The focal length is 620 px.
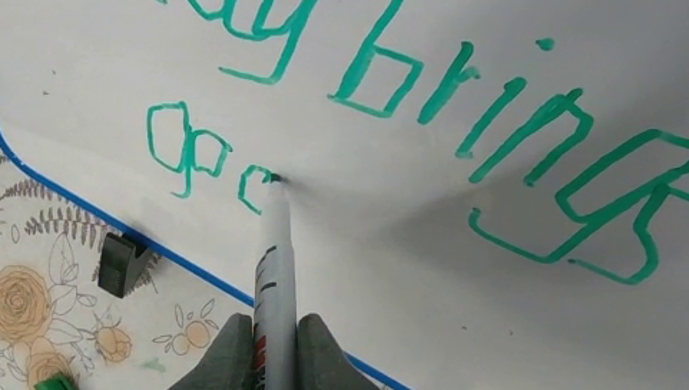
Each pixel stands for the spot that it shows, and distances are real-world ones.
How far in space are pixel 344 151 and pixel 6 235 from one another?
214 mm

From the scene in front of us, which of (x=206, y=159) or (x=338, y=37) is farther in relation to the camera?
(x=206, y=159)

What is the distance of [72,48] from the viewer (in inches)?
7.72

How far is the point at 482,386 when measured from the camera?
0.218m

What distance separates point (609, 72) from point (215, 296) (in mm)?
200

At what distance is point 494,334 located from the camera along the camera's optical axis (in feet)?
0.646

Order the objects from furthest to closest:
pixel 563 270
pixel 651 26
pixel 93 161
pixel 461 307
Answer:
pixel 93 161, pixel 461 307, pixel 563 270, pixel 651 26

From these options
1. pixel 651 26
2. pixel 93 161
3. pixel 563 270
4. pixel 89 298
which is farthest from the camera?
pixel 89 298

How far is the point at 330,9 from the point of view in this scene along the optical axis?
14.6 cm

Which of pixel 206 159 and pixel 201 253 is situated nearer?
pixel 206 159

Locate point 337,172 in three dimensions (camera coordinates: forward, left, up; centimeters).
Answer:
(18.0, 0.3, 0.6)

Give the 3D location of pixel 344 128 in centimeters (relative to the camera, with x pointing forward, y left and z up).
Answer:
(16.8, 0.1, 1.7)

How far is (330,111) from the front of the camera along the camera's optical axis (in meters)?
0.166

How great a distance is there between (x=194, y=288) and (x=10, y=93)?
113mm

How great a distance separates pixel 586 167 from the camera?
14.4 cm

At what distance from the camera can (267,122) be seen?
179mm

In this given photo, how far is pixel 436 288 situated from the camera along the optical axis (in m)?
0.195

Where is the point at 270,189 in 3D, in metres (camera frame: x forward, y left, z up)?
(0.180, 0.022, 0.001)

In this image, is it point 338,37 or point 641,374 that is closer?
point 338,37

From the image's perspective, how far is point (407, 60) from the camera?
146 mm

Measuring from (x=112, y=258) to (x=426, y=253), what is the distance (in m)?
0.137

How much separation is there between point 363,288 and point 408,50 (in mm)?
94

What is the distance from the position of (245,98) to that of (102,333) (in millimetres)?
169
